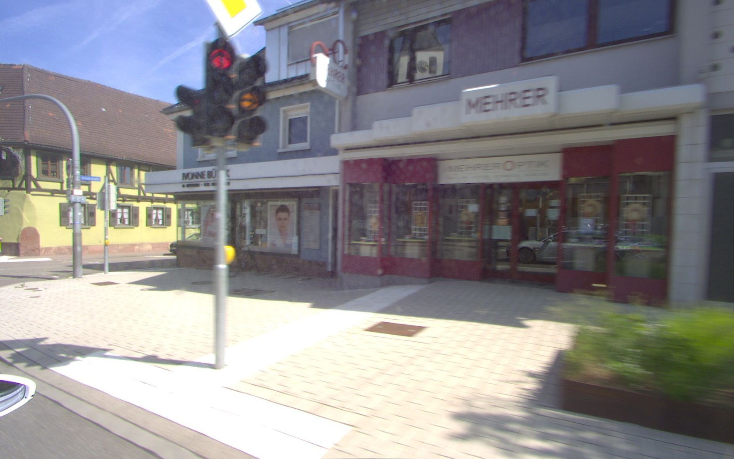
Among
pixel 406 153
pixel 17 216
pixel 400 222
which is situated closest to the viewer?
pixel 406 153

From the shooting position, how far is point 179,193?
15.7 metres

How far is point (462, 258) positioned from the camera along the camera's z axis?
9.09 m

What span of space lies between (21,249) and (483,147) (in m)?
27.2

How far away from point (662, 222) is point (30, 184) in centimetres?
2992

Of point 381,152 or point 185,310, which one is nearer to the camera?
point 185,310

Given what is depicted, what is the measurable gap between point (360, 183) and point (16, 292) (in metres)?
8.80

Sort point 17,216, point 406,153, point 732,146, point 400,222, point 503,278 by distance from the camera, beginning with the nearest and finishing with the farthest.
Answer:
point 732,146, point 406,153, point 503,278, point 400,222, point 17,216

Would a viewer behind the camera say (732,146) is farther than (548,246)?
No

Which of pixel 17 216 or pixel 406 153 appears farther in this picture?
pixel 17 216

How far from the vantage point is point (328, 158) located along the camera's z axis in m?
8.98

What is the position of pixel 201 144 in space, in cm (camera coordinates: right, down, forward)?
(-180, -96, 407)

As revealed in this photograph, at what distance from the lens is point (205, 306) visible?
738 cm

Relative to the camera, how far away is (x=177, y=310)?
7.14 meters

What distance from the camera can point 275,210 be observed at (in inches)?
549

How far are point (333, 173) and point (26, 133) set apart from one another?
80.4 ft

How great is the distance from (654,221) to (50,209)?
2945 cm

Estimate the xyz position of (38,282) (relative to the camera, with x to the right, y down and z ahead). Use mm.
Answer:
(-9678, 1307, 11043)

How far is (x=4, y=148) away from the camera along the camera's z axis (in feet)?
72.9

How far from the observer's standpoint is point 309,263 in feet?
40.9

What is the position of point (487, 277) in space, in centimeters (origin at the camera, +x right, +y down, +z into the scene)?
(280, 91, 876)

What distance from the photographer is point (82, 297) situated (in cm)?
859

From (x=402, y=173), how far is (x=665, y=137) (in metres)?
4.66
